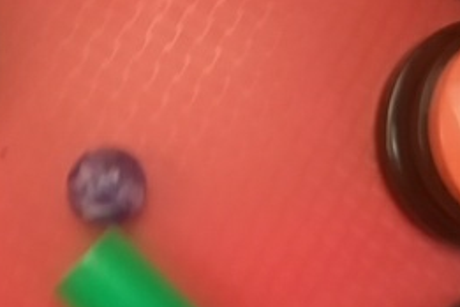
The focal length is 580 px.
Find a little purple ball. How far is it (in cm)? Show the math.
Position in the image: (106, 177)
Edge pixels: (67, 187), (145, 187)
Apparent size = 145 - 67 = 78 px
Actual size ~ 2.5 cm
Distance = focal length * actual size / apparent size = 580 * 2.5 / 78 = 18.6 cm
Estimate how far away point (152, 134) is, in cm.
21.0
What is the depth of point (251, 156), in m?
0.213
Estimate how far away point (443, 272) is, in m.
0.218
